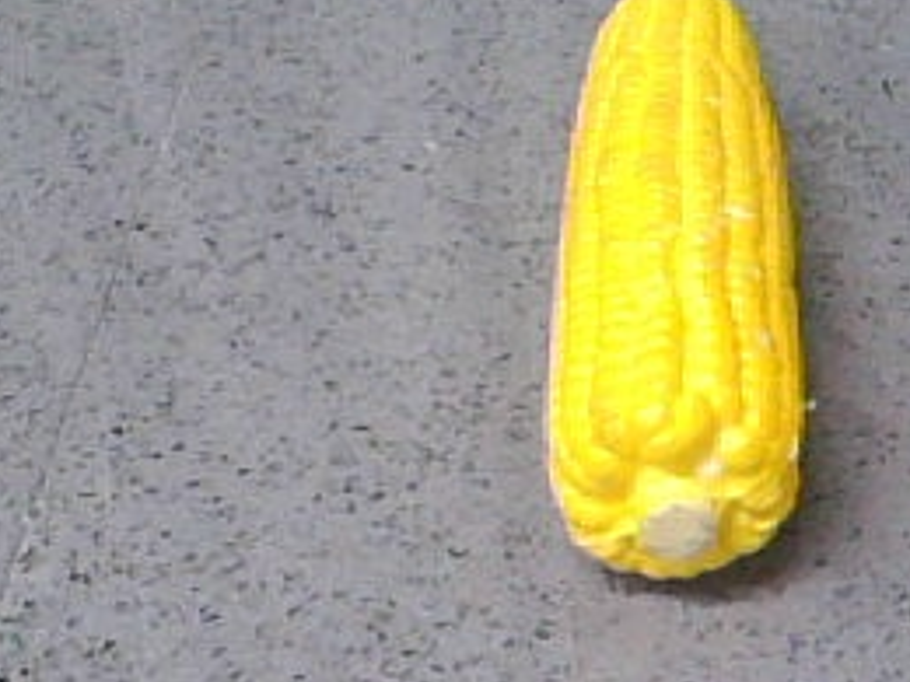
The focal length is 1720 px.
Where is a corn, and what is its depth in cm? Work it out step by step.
Location: (677, 358)
Edge pixels: (561, 264), (796, 264)
Span in pixels = 796 - 561 = 235 px
Physical span ≈ 4.5 cm
Depth = focal length × physical span / span in pixels = 1720 × 4.5 / 235 = 32.9 cm
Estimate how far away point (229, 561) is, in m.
0.329
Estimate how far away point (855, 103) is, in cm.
42.3
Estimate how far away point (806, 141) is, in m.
0.413
